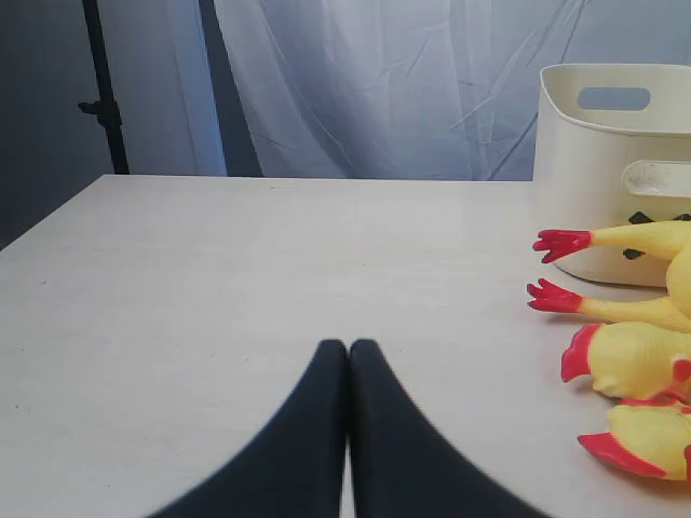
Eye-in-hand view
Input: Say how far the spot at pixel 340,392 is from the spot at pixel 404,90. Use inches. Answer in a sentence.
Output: The vector from the spot at pixel 340,392 to the spot at pixel 404,90 has a length of 30.1 inches.
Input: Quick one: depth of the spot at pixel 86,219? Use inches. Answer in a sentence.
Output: Seen from the camera, the spot at pixel 86,219 lies at a depth of 24.6 inches.
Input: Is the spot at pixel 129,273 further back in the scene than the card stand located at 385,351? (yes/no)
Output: The camera can't see the card stand from here.
